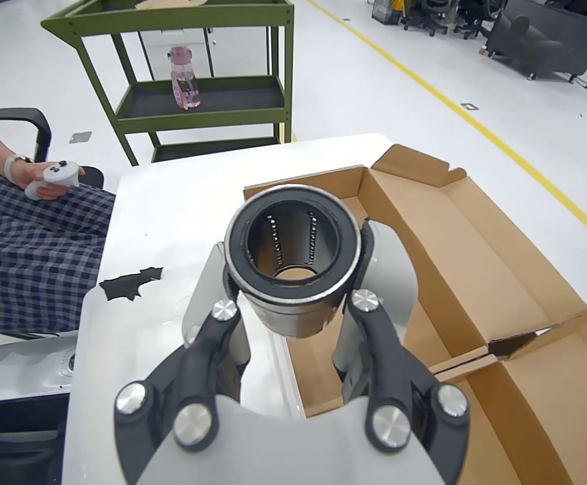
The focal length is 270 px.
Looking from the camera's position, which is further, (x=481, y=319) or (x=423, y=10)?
(x=423, y=10)

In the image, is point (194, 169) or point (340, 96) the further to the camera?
point (340, 96)

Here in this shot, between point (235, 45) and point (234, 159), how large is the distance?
1.553 m

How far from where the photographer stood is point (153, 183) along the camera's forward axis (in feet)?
1.731

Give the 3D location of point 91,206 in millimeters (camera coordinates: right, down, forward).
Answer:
(-440, -78, 574)

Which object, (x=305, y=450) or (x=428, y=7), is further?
(x=428, y=7)

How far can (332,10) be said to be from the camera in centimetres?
367.4

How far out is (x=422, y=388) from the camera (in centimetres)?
7.1

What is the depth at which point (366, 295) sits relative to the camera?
0.299 feet

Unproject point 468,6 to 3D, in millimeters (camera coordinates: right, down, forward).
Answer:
(2276, -3079, 3109)

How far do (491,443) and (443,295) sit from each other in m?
0.165

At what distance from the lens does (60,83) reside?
2.118m

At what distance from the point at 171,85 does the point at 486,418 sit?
4.693 ft

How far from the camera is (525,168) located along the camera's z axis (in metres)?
1.544

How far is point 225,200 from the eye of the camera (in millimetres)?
495

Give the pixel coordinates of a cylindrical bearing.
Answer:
(294,237)

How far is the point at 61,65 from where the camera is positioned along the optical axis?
234.7cm

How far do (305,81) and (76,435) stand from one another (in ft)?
8.184
